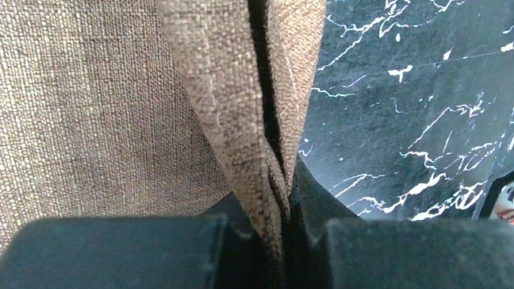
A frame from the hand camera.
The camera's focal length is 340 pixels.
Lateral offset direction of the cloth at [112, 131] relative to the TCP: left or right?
left
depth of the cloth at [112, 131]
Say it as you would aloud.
eleven centimetres
